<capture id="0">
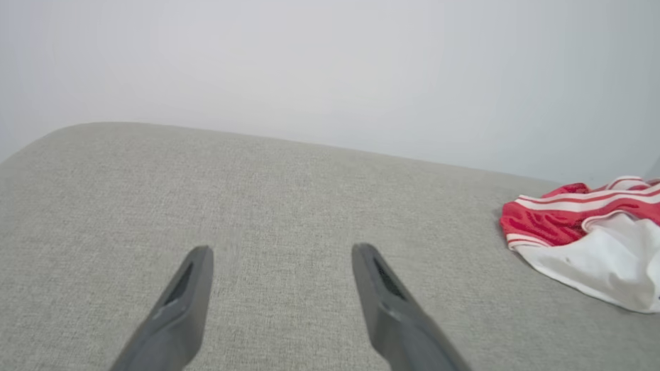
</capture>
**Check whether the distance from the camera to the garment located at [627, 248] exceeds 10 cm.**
Yes.

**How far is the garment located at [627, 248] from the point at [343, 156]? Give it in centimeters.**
About 26.8 cm.

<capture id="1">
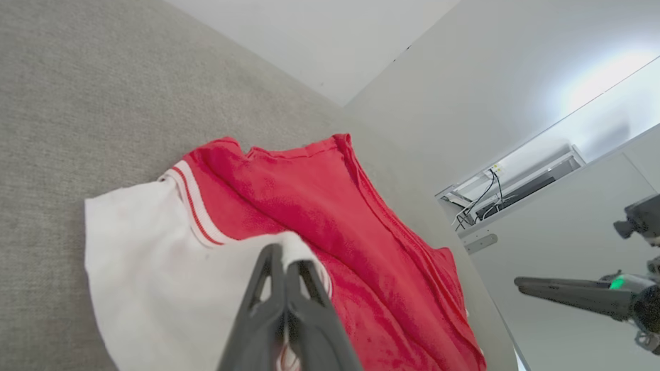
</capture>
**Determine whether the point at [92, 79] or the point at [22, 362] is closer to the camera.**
The point at [22, 362].

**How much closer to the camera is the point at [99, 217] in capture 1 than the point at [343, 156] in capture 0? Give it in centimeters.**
27.8 cm.

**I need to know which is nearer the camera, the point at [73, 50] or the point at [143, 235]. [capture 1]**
The point at [143, 235].

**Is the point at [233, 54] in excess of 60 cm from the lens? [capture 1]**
No.

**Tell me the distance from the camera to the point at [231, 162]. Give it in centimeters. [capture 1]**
About 22.0 cm.

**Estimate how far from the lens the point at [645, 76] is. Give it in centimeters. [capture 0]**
About 61.8 cm.

